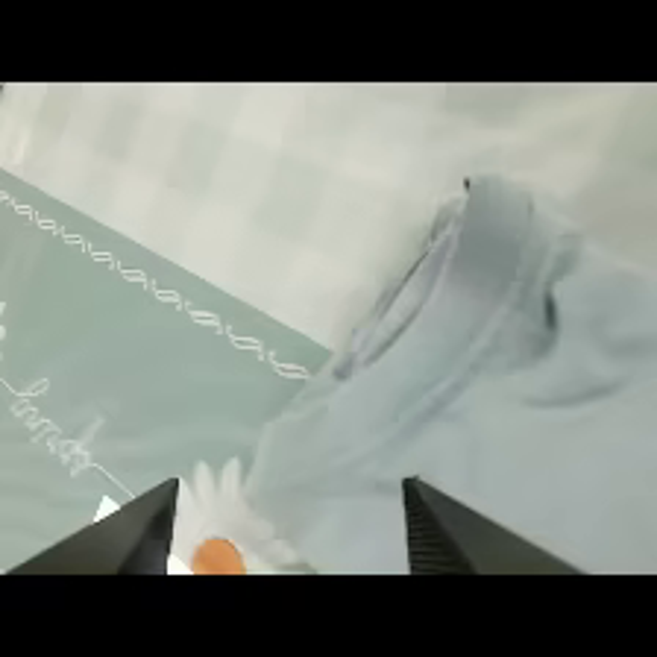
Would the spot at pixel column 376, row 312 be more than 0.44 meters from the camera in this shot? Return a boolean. false
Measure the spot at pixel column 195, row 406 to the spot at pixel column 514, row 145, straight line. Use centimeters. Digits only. 21.1
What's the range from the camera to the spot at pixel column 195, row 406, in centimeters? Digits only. 38.1
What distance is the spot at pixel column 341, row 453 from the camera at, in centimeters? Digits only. 31.5
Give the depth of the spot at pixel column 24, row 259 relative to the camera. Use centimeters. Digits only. 47.8
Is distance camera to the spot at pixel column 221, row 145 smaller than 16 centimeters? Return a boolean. false
